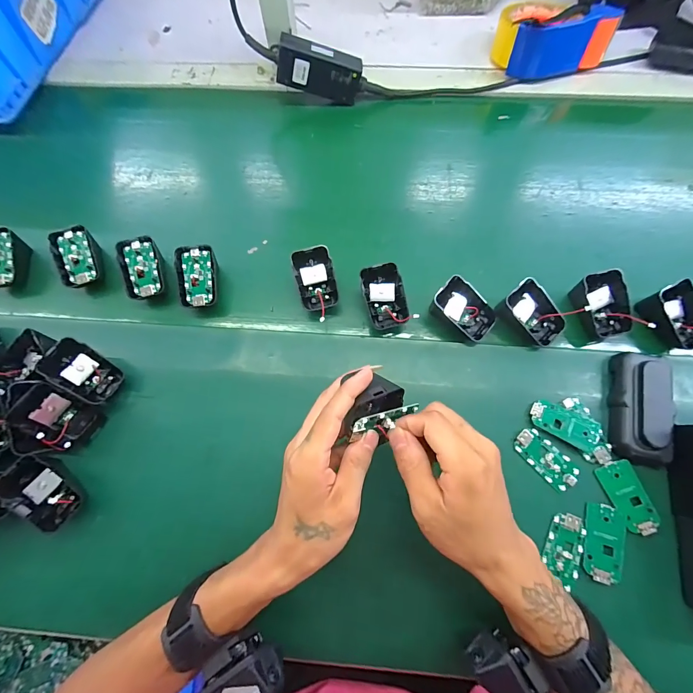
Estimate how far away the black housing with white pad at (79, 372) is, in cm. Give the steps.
Edge pixels: (48, 351), (113, 396)
Actual size ≈ 8.0 cm
Size in pixels = √((113 - 48)² + (396 - 351)²) = 79 px
Focal length ≈ 340 px
Depth = focal length · actual size / size in pixels = 340 · 8.0 / 79 = 34.4 cm
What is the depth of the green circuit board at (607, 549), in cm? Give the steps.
Edge pixels: (606, 504), (604, 584)
Actual size ≈ 7.3 cm
Size in pixels = √((606 - 604)² + (584 - 504)²) = 80 px
Depth = focal length · actual size / size in pixels = 340 · 7.3 / 80 = 31.0 cm
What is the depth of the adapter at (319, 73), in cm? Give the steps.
Edge pixels: (277, 56), (360, 85)
Actual size ≈ 12.3 cm
Size in pixels = √((360 - 277)² + (85 - 56)²) = 88 px
Depth = focal length · actual size / size in pixels = 340 · 12.3 / 88 = 47.5 cm
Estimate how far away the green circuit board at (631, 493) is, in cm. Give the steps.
Edge pixels: (609, 462), (649, 535)
Actual size ≈ 7.7 cm
Size in pixels = √((649 - 609)² + (535 - 462)²) = 83 px
Depth = focal length · actual size / size in pixels = 340 · 7.7 / 83 = 31.5 cm
